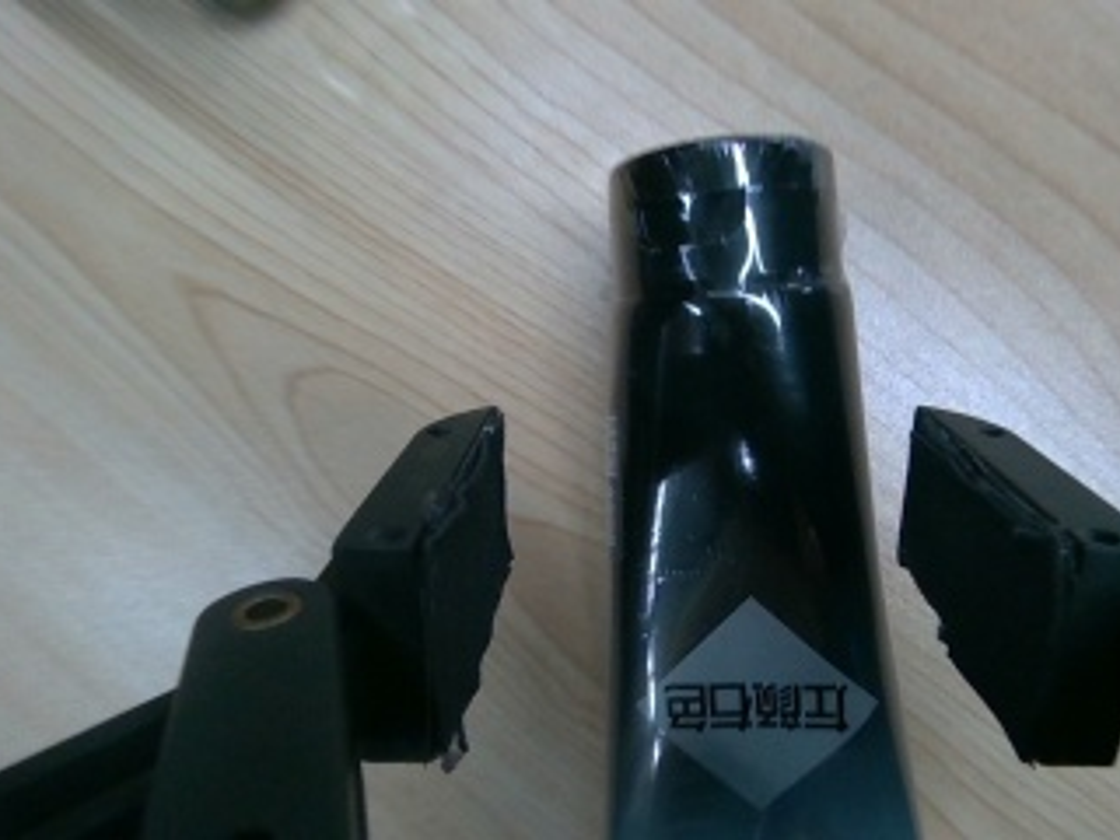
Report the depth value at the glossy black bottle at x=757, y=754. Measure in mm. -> around 104 millimeters
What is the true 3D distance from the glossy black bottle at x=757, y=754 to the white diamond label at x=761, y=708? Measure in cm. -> around 0.6 centimeters
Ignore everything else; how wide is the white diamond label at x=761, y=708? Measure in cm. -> around 2.3 centimeters
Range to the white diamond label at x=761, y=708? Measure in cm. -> around 10.5 centimeters
